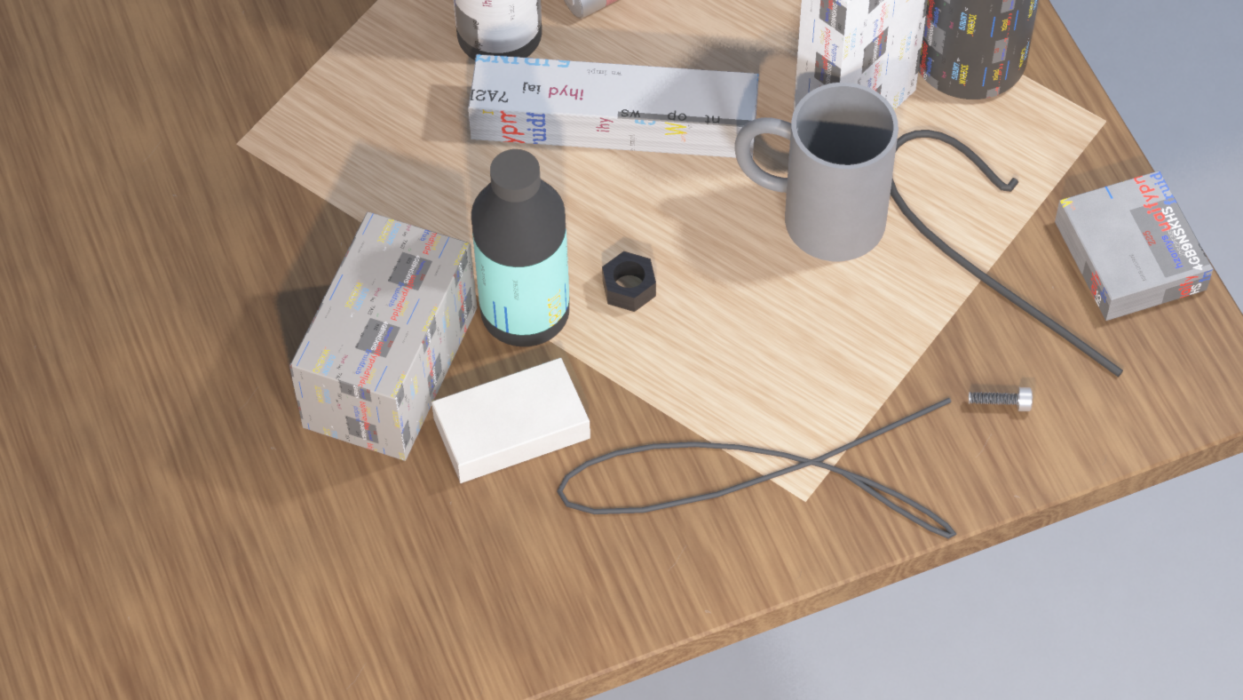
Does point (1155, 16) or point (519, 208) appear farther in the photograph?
point (1155, 16)

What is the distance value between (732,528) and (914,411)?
0.14 metres

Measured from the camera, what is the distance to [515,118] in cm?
184.6

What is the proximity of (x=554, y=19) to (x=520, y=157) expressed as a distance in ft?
0.91

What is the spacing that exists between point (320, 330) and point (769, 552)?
0.31 metres

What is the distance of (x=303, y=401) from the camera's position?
1.73m

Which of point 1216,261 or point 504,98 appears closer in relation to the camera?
point 504,98

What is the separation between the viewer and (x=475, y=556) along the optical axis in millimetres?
1709

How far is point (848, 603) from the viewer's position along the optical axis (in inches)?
105.16

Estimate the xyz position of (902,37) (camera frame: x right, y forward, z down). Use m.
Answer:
(0.183, 1.811, -0.203)

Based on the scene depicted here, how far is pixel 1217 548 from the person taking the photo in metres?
2.70

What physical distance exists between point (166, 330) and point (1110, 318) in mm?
608

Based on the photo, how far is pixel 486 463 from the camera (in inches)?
67.97

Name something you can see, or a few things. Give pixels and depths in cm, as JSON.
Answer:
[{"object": "bottle", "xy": [520, 252], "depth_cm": 169.3}]

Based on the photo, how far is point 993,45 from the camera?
1.83 metres

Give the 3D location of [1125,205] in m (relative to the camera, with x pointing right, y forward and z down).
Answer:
(0.327, 1.807, -0.094)

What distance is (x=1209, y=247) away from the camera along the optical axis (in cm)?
287.9

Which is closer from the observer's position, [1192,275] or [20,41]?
[1192,275]
